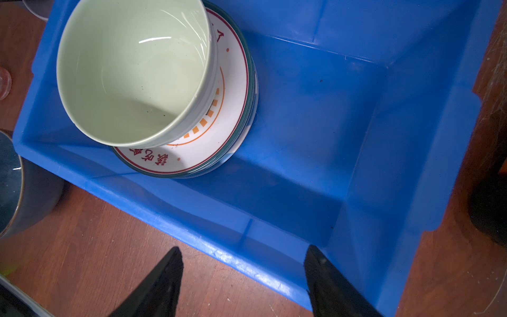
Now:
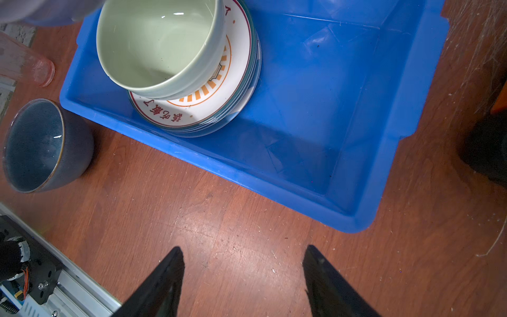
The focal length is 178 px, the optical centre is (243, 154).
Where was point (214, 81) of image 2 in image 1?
[205, 118]
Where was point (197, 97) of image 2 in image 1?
[185, 136]
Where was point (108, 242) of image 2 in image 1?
[86, 288]
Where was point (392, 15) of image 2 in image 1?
[404, 58]
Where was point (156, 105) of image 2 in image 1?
hidden
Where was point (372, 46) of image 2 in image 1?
[379, 86]
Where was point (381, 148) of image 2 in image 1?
[402, 242]
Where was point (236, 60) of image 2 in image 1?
[230, 95]
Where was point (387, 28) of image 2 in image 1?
[397, 72]
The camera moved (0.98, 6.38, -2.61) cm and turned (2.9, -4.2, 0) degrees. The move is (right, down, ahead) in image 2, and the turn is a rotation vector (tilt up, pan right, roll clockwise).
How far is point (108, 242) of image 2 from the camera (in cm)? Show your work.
Match in image 1: (86, 288)
Lens distortion: small, but non-square pixels can throw off triangulation
Depth ~ 30.3 cm
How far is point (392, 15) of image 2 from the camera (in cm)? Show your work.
Match in image 1: (404, 58)
Lens distortion: small, but non-square pixels can throw off triangulation
Depth ~ 19.9 cm
